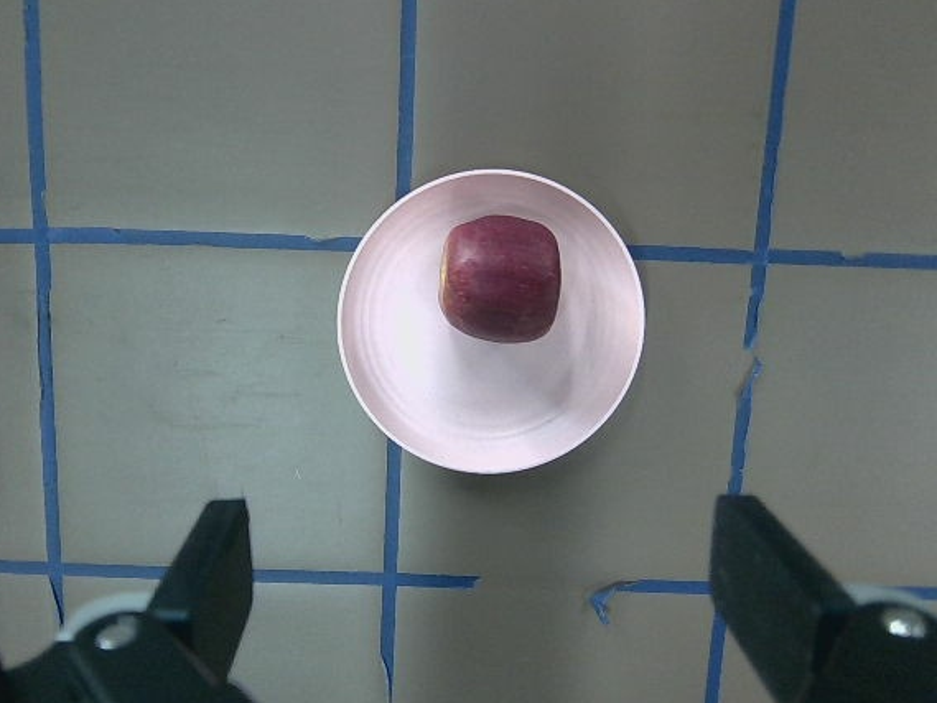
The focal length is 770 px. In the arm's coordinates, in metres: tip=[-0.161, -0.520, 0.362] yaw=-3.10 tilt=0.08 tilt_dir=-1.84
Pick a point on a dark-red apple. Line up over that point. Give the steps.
Dark-red apple: at (499, 272)
Spot straight below the gripper: (441, 317)
Offset right in the picture ≈ 0.031 m
Offset up in the picture ≈ 0.035 m
Picture right, in the arm's axes = (cos(yaw), sin(yaw)) = (cos(-3.10), sin(-3.10)) = (-0.999, -0.042)
Picture up, in the arm's axes = (-sin(yaw), cos(yaw)) = (0.042, -0.999)
Move = offset right * picture right + offset up * picture up = 0.031 * (-0.999, -0.042) + 0.035 * (0.042, -0.999) = (-0.029, -0.036) m
Goal = tip + move = (-0.161, -0.520) + (-0.029, -0.036) = (-0.190, -0.556) m
Length of the move = sqrt((-0.029)^2 + (-0.036)^2) = 0.046 m
Lined up before the move (within 0.02 m)? 0.046 >= 0.02, so no
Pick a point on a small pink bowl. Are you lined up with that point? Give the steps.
Small pink bowl: at (478, 407)
Spot straight below the gripper: (441, 317)
Offset right in the picture ≈ 0.023 m
Offset up in the picture ≈ -0.061 m
Picture right, in the arm's axes = (cos(yaw), sin(yaw)) = (cos(-3.10), sin(-3.10)) = (-0.999, -0.042)
Picture up, in the arm's axes = (-sin(yaw), cos(yaw)) = (0.042, -0.999)
Move = offset right * picture right + offset up * picture up = 0.023 * (-0.999, -0.042) + (-0.061) * (0.042, -0.999) = (-0.026, 0.060) m
Goal = tip + move = (-0.161, -0.520) + (-0.026, 0.060) = (-0.187, -0.460) m
Length of the move = sqrt((-0.026)^2 + 0.060^2) = 0.065 m
Lined up (within 0.02 m)? 0.065 >= 0.02, so no
